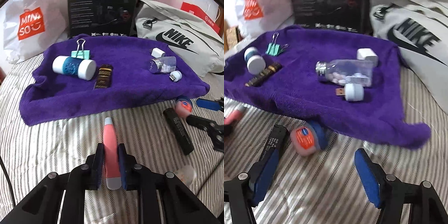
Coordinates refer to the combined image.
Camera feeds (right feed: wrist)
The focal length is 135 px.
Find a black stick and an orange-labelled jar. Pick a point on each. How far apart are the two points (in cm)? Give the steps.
Black stick: at (273, 141), depth ≈ 15.0 cm
Orange-labelled jar: at (306, 139), depth ≈ 13.9 cm
Offset in the image plane ≈ 4.0 cm
Depth offset = 15.0 - 13.9 = 1.1 cm
Straight-line distance = sqrt(offset in the image plane^2 + depth offset^2) = sqrt(4.0^2 + 1.1^2) = 4.1 cm
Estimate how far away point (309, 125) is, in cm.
14.8
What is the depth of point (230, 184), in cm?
6.2
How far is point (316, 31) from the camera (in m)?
0.262
